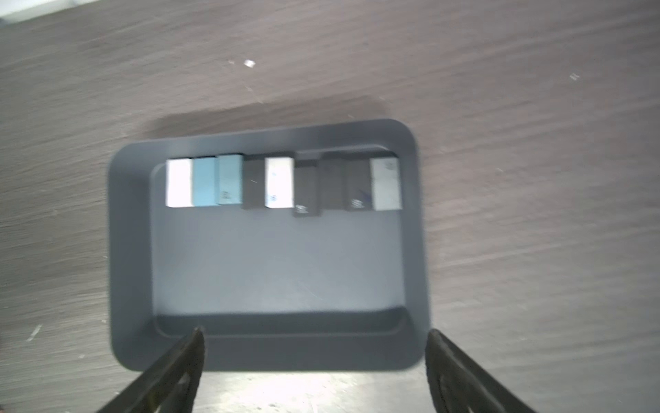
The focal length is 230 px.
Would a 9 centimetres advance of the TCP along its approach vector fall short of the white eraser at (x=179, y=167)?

yes

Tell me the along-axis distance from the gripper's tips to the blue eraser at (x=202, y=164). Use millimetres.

159 millimetres

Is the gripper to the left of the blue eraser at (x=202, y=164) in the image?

no

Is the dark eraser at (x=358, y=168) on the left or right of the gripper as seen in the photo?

right

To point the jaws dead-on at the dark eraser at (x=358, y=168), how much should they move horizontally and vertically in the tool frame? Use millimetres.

right: 35 millimetres, up: 22 millimetres

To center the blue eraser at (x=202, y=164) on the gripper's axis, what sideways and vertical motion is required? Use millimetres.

left: 117 millimetres, up: 21 millimetres

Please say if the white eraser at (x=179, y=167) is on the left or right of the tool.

left

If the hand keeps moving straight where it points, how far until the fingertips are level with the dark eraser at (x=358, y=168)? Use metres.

0.147 metres

